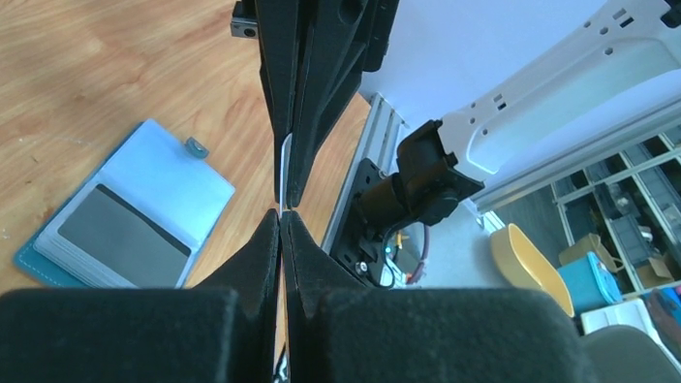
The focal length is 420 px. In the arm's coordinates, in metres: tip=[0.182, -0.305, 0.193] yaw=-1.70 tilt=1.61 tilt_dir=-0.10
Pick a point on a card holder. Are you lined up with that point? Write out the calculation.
Card holder: at (130, 220)
Spot straight below the gripper: (101, 352)
Error right in the image ≈ -0.012 m (measured in the arm's xy plane; from this camera angle, the point appears right of the landing spot)
Error up in the image ≈ 0.084 m
Image right, in the arm's axes = (cos(yaw), sin(yaw)) = (cos(-1.70), sin(-1.70)) = (-0.129, -0.992)
Image up, in the arm's axes = (-sin(yaw), cos(yaw)) = (0.992, -0.129)
Move = error right × image right + error up × image up = -0.012 × (-0.129, -0.992) + 0.084 × (0.992, -0.129) = (0.085, 0.001) m
Goal = tip + move = (0.182, -0.305) + (0.085, 0.001) = (0.267, -0.304) m
Length of the move = √(0.085² + 0.001²) = 0.085 m
Lined up (within 0.02 m)? 0.085 ≥ 0.02, so no
